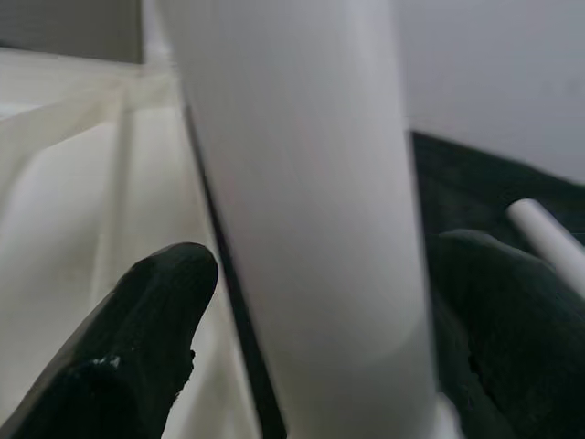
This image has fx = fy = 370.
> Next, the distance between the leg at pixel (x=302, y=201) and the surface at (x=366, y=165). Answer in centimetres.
About 1.4 cm, straight-line.
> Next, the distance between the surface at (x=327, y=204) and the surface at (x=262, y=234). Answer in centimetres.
About 1.5 cm, straight-line.
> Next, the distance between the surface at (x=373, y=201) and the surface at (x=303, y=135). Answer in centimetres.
About 1.9 cm, straight-line.
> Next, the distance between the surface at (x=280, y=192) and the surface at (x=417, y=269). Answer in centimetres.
About 3.4 cm, straight-line.
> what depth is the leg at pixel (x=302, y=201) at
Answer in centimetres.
Roughly 7.0 cm from the viewpoint.
